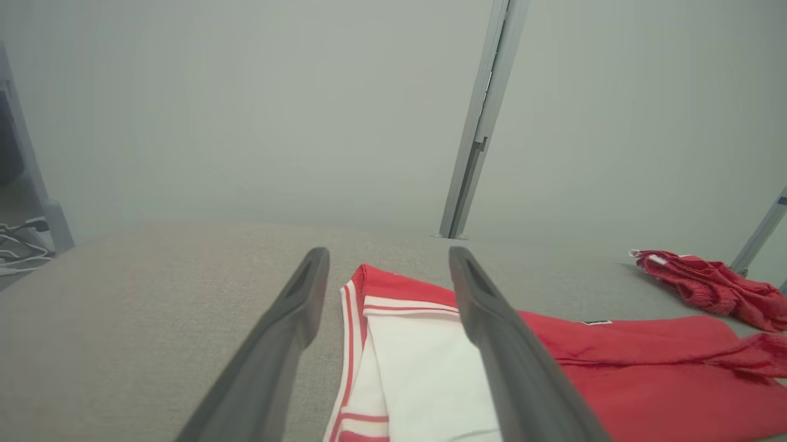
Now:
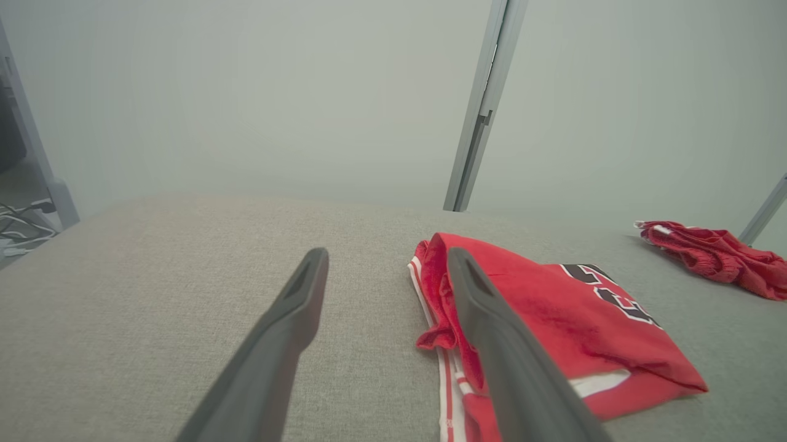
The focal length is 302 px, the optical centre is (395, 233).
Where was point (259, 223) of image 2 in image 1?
[251, 253]
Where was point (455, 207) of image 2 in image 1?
[450, 233]
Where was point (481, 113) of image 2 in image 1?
[476, 138]
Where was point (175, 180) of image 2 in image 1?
[171, 203]
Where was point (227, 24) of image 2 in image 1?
[227, 53]
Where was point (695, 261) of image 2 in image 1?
[691, 293]
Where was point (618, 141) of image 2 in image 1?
[612, 167]
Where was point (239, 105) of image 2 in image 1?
[237, 130]
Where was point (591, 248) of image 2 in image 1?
[587, 279]
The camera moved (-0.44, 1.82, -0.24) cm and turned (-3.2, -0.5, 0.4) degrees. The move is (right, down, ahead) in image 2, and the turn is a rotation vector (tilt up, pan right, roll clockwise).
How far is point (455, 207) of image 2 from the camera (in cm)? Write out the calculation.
Same point in image 1: (450, 233)
Lens distortion: small
Without the rotation = (450, 233) rotated by (3.2, 0.5, -0.4) degrees = (453, 216)
Shift in y = 216 - 207 = 9 px, too small to triangulate
Estimated depth: about 81.0 cm
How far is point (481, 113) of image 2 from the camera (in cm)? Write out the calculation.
Same point in image 1: (476, 138)
Lens distortion: small
Without the rotation = (476, 138) rotated by (3.2, 0.5, -0.4) degrees = (480, 118)
Shift in y = 118 - 113 = 5 px, too small to triangulate
Estimated depth: about 70.3 cm
